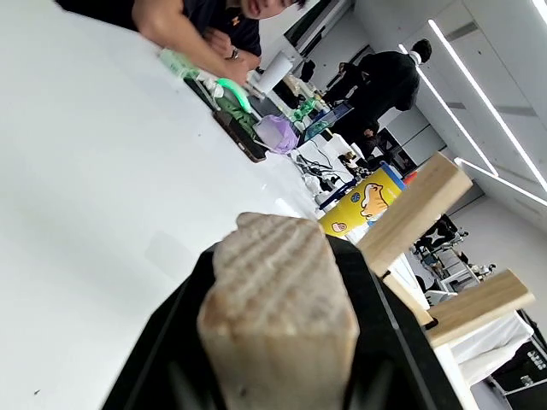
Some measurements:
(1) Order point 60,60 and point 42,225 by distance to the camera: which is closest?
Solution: Point 42,225.
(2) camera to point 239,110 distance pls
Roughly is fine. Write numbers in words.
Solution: Seventy-three centimetres.
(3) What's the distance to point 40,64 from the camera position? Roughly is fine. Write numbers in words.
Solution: Twenty-nine centimetres.
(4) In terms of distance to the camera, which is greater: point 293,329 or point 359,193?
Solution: Point 359,193.
